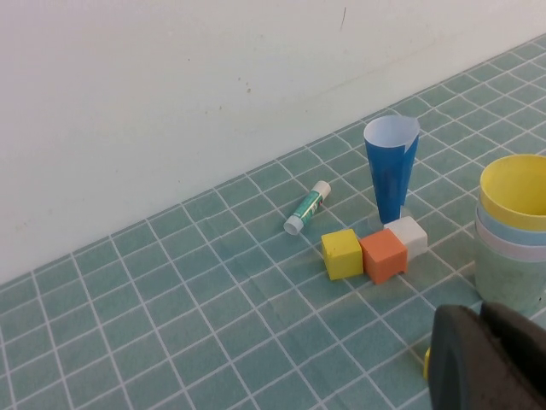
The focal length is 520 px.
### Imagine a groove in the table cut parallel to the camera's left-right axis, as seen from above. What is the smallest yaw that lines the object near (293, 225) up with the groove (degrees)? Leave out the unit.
57

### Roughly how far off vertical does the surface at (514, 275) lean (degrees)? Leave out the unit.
8

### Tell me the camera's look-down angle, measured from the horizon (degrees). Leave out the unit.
40

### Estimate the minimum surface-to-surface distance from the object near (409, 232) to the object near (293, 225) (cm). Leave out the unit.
9.4

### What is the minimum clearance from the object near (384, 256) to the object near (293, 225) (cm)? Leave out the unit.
8.6

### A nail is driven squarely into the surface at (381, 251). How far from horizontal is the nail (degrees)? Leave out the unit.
87

